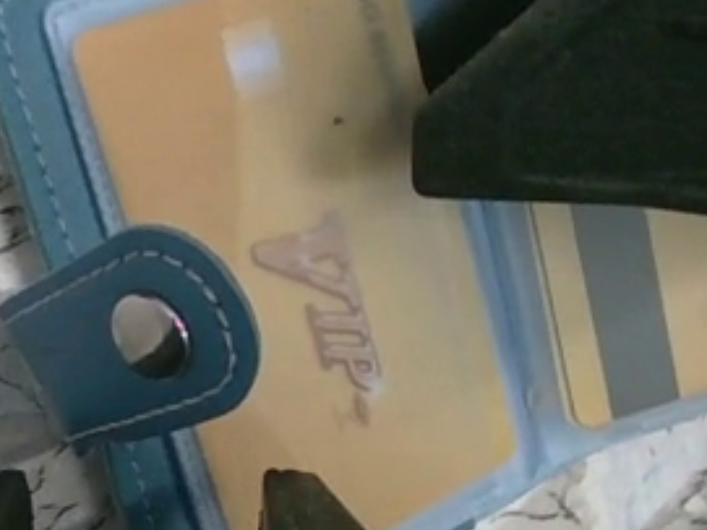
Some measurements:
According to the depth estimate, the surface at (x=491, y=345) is 0.189 meters from the camera.
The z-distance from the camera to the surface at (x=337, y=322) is 0.172 meters.
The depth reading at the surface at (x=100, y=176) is 0.149 meters.
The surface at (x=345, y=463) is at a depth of 0.175 meters.
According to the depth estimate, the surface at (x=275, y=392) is 0.167 meters from the camera.
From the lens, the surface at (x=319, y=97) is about 0.168 meters away.
